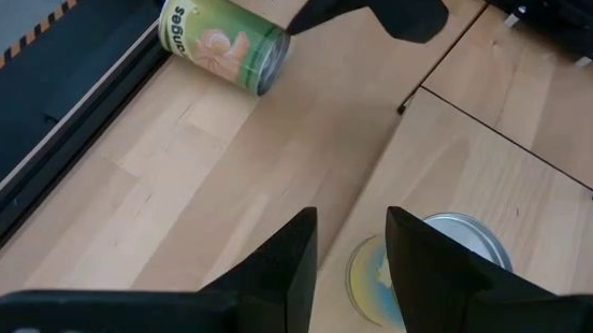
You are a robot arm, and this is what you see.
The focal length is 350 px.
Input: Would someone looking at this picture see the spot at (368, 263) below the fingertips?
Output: Yes
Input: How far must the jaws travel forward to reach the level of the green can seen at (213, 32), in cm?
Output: 21.8 centimeters
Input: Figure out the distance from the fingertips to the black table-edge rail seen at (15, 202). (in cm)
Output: 29.6 centimeters
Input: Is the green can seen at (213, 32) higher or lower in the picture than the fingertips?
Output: Higher
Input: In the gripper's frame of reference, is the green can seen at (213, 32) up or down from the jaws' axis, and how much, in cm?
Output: Up by 5.6 centimeters
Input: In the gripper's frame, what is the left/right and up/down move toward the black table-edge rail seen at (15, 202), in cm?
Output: Left by 24.9 centimeters / down by 6.9 centimeters
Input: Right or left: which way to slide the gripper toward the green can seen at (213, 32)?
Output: Left
